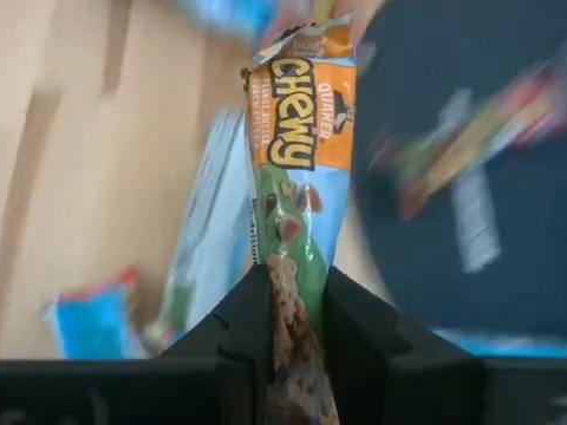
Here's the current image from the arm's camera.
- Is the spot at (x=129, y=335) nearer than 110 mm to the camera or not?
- no
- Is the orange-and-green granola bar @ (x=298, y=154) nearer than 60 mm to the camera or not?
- no
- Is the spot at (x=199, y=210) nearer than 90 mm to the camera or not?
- no
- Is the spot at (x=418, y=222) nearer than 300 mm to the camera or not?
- yes
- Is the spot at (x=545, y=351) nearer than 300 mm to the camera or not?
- yes
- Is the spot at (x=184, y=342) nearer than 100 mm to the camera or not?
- yes
